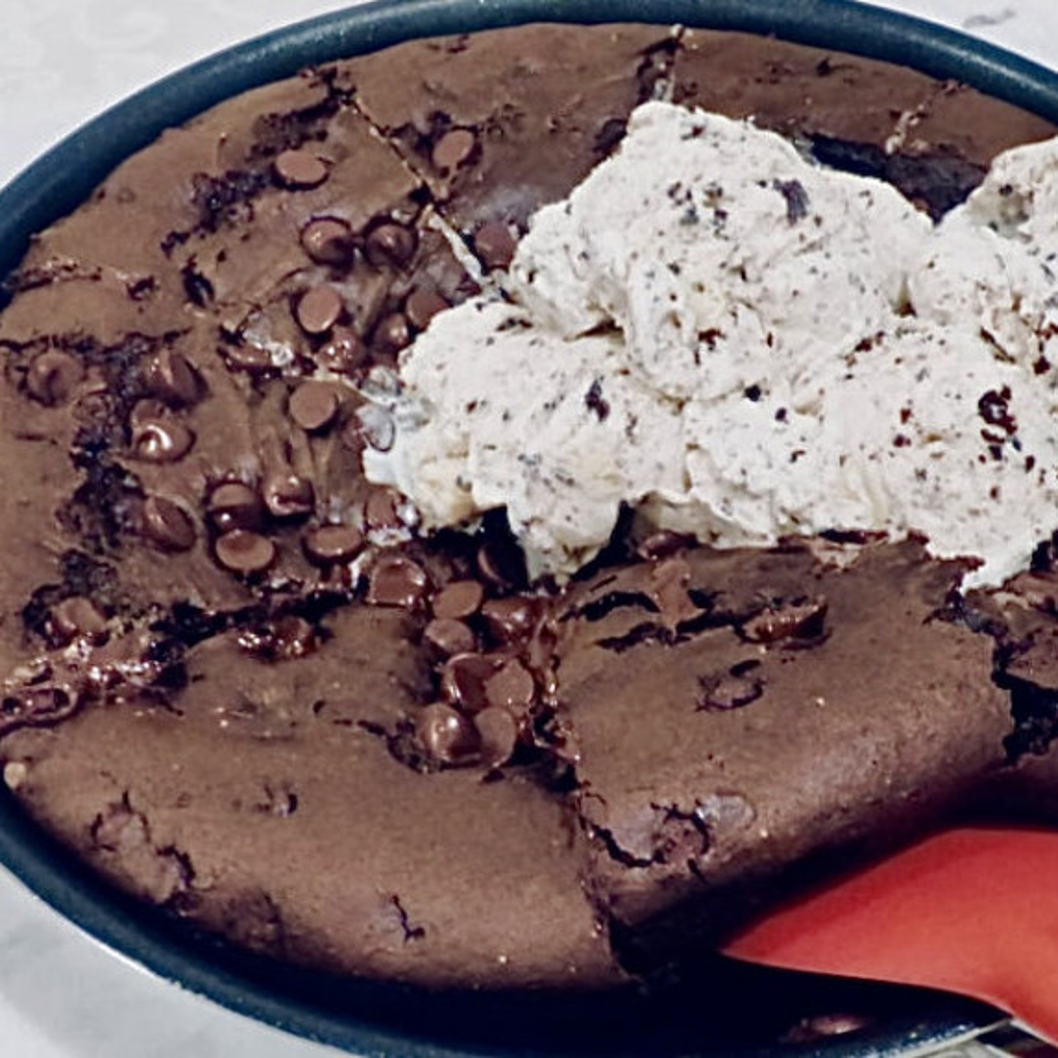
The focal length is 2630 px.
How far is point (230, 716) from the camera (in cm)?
49.5
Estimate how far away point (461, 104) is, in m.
0.595
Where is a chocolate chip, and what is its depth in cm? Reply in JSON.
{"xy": [788, 624], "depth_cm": 47.9}
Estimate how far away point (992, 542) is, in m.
0.500
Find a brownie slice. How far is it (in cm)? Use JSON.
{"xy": [764, 724], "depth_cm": 46.8}
